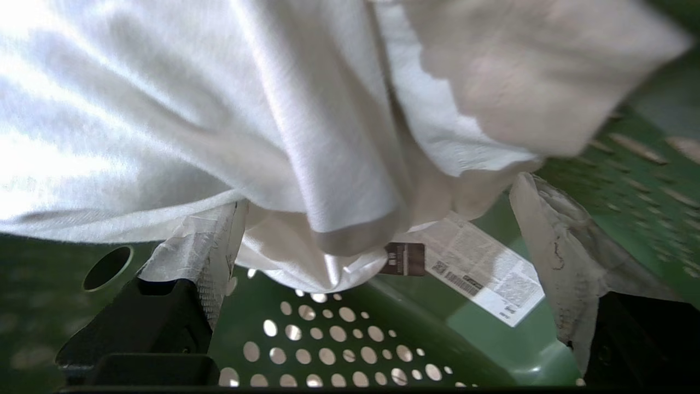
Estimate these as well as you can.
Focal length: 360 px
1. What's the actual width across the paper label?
Something like 67 millimeters.
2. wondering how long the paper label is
It measures roughly 139 millimeters.
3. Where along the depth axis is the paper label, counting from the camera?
Estimated at 361 millimeters.
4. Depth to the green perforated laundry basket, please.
Estimated at 314 millimeters.
